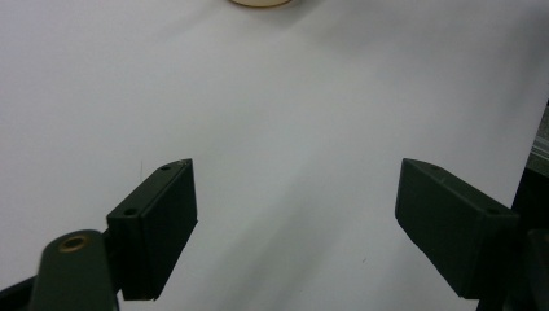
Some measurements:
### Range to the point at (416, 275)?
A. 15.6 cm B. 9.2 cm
A

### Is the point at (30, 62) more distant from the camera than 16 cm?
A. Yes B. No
A

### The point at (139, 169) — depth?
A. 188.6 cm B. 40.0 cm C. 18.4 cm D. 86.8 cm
C

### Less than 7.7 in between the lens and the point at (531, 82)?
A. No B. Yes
A

